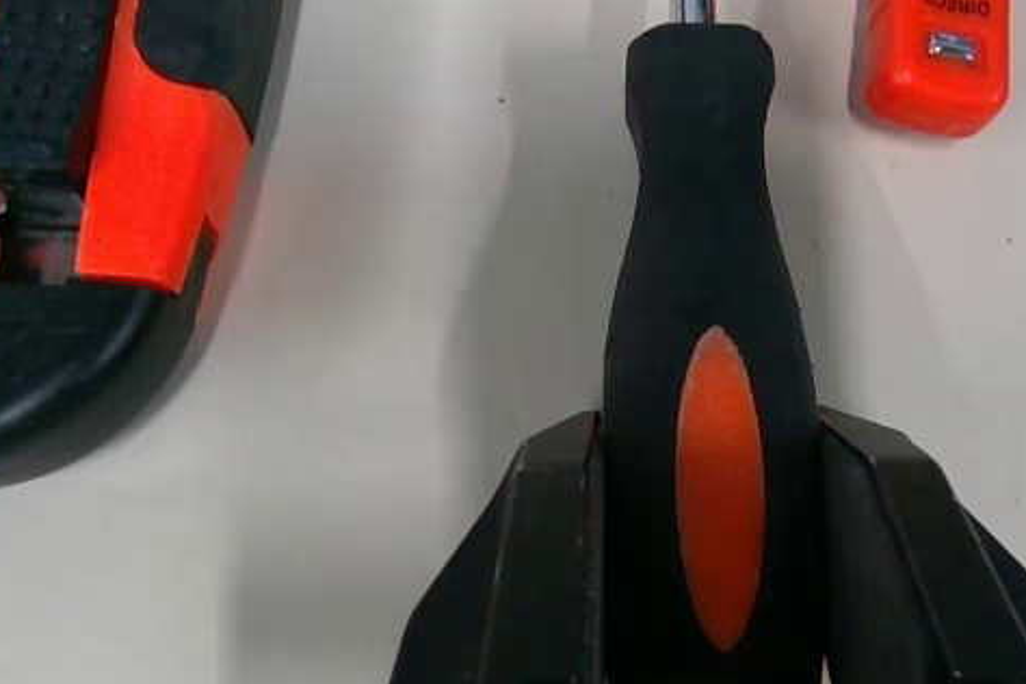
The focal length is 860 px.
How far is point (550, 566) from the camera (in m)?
0.075
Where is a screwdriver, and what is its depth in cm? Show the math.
Location: (704, 418)
Opposite edges: (606, 337), (803, 335)
Size in the image = √((803 - 606)² + (337 - 335)²) = 197 px
True size ≈ 2.3 cm
Depth = focal length · true size / size in the image = 860 · 2.3 / 197 = 10.0 cm
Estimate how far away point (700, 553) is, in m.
0.088
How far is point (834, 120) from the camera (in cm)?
11.4
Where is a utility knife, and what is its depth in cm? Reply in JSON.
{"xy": [94, 159], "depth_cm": 9.5}
